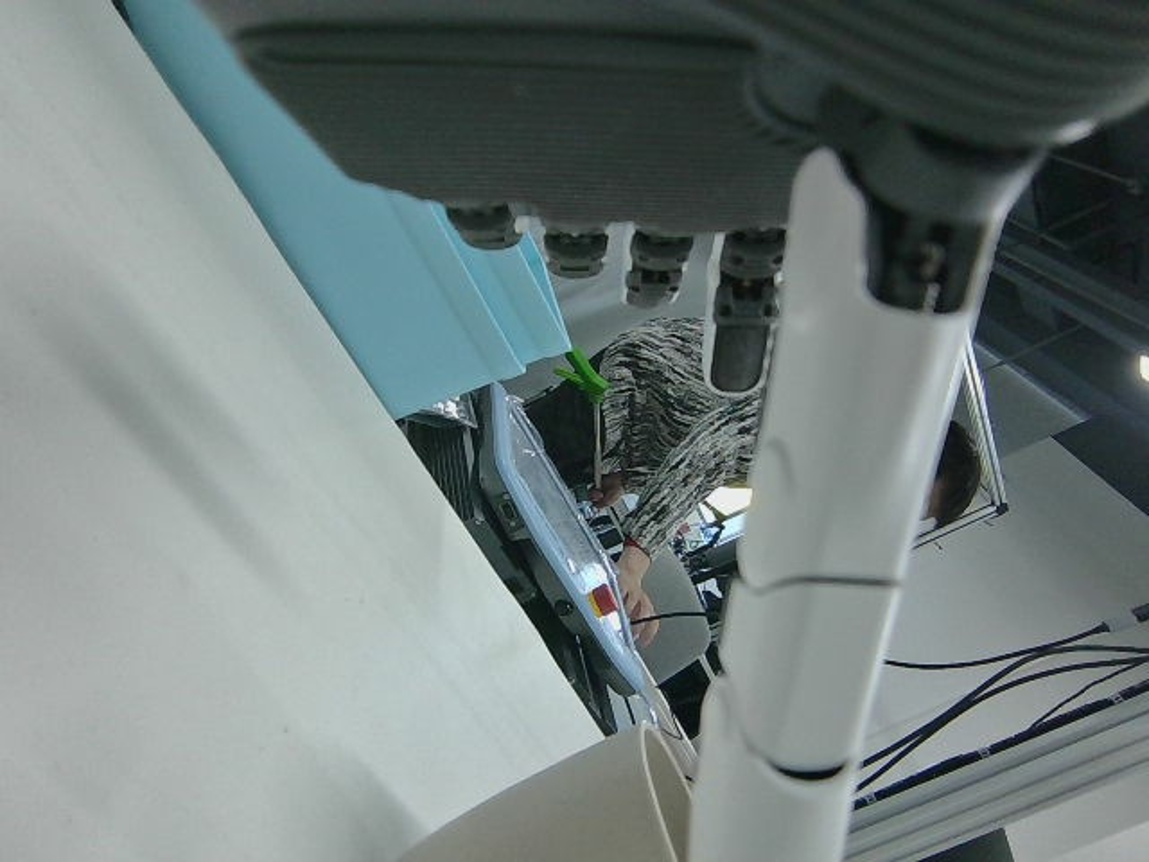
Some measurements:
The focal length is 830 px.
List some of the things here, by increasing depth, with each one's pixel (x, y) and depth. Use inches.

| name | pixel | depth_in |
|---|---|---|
| white cup | [625, 796] | 9.4 |
| light blue box | [426, 316] | 19.3 |

